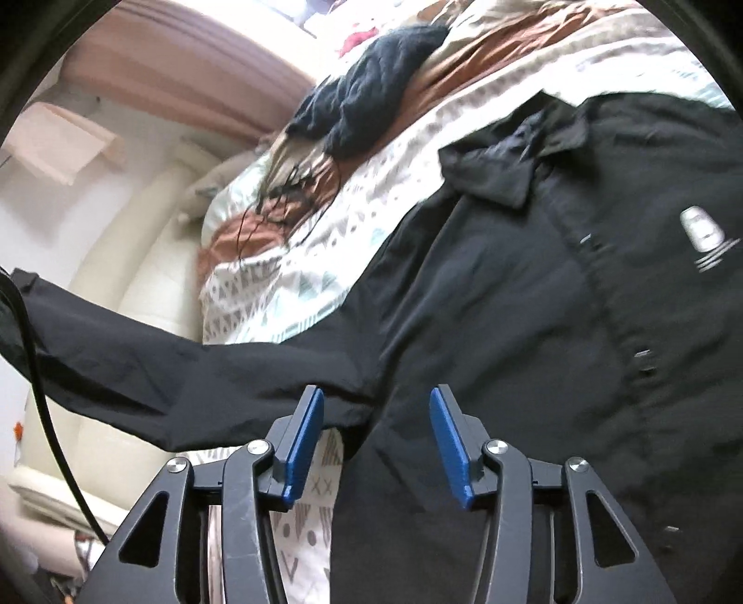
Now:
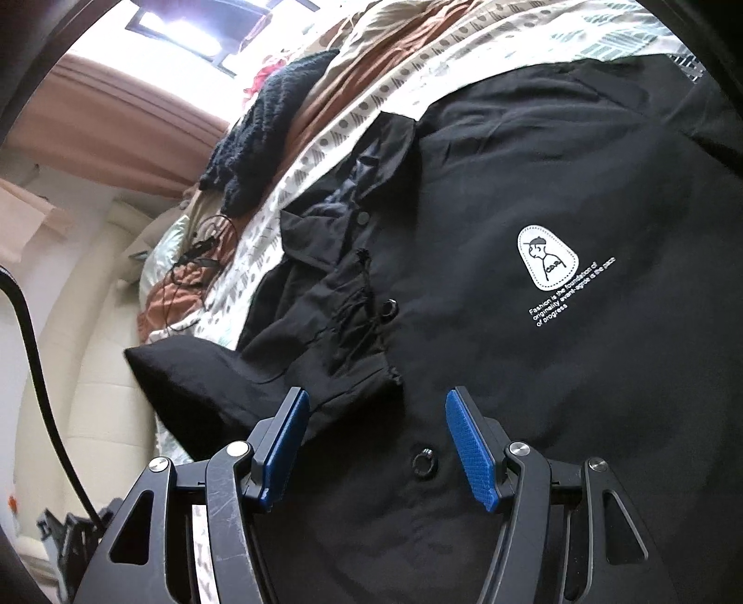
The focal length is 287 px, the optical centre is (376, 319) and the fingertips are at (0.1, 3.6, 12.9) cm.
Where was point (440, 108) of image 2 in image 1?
[598, 103]
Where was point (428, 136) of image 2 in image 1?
[596, 122]
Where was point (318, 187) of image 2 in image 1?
[476, 138]
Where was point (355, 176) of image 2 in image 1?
[524, 136]
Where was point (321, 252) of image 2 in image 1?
[500, 191]
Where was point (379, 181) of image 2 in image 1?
[558, 145]
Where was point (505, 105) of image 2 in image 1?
[653, 118]
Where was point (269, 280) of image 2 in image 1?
[427, 207]
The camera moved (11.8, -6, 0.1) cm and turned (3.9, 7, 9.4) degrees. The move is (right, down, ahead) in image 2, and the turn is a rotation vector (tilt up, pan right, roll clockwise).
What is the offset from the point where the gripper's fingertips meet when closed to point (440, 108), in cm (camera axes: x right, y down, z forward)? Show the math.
Same point in image 1: (598, 103)
Lens distortion: too large to triangulate
Depth ≈ 20.9 cm
Right of the camera ≈ 6.0 cm
Down from the camera ≈ -19.7 cm
From the fingertips = (right, down, depth) - fingertips = (6.0, -19.7, 20.9) - (0.1, 3.6, 12.9) = (5.9, -23.3, 8.0) cm
If I closed now, would that point be between the fingertips? no
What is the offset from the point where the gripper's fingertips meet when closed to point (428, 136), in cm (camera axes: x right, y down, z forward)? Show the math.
Same point in image 1: (596, 122)
Lens distortion: too large to triangulate
Depth ≈ 20.3 cm
Right of the camera ≈ 4.4 cm
Down from the camera ≈ -15.5 cm
From the fingertips = (right, down, depth) - fingertips = (4.4, -15.5, 20.3) - (0.1, 3.6, 12.9) = (4.3, -19.1, 7.4) cm
If I closed now, would that point be between the fingertips? no
